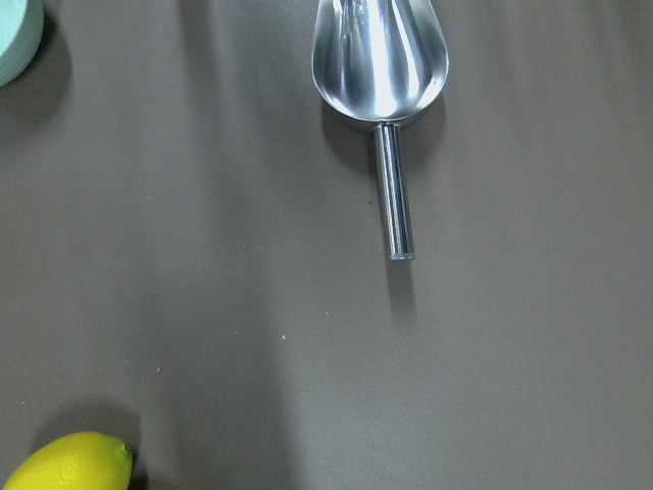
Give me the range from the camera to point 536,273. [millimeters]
It's 357 millimetres away.

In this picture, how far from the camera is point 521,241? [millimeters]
The depth is 358 millimetres.

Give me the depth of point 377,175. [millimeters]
Looks like 364 millimetres.

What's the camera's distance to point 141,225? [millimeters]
It's 364 millimetres away.

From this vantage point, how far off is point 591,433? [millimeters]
Somewhere near 348 millimetres.

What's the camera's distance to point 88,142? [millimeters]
It's 369 millimetres away.

